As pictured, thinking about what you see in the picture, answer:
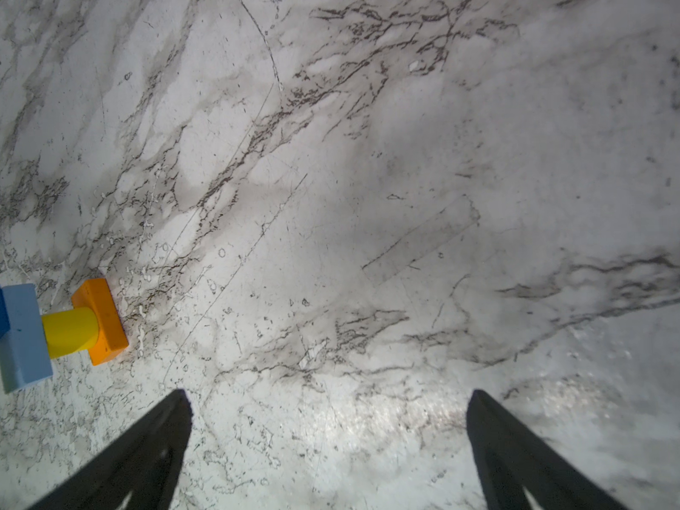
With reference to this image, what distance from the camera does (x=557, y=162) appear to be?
0.11m

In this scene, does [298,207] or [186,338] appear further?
[186,338]

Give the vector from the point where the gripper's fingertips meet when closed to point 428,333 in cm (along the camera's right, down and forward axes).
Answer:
(4.5, -1.3, 4.0)

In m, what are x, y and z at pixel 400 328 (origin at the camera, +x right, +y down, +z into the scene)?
(0.029, 0.033, 0.141)

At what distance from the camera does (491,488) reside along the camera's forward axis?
3.37 inches

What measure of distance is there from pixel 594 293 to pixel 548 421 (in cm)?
5.2

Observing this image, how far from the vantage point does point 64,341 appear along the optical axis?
0.19 m

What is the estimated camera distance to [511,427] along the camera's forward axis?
0.253ft

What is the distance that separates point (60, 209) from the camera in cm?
25.1

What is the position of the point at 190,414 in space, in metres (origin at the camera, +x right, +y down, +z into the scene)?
(-0.051, 0.051, 0.097)

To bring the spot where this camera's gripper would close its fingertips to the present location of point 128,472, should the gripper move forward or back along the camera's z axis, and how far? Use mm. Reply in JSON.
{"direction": "back", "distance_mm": 29}

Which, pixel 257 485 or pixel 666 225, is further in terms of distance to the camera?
pixel 257 485

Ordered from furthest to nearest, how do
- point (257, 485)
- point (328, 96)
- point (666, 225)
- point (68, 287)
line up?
point (68, 287)
point (257, 485)
point (328, 96)
point (666, 225)

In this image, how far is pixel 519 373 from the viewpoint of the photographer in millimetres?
123

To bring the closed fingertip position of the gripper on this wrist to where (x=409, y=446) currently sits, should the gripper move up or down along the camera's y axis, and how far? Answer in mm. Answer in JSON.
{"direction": "down", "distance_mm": 40}

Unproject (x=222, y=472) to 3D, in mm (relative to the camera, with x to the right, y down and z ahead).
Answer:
(-78, 135, 191)

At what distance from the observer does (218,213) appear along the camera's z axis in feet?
0.59

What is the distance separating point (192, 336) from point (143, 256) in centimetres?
7.1

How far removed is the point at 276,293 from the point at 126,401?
17.3cm

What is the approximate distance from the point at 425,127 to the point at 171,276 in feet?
0.61

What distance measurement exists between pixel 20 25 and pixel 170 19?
0.735ft

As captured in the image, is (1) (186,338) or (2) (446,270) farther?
(1) (186,338)

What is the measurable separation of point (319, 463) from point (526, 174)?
0.560 ft

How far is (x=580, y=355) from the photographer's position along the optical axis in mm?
115

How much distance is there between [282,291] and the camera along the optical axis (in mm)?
165

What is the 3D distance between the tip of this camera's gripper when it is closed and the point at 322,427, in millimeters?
77

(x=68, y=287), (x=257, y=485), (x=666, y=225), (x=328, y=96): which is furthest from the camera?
(x=68, y=287)
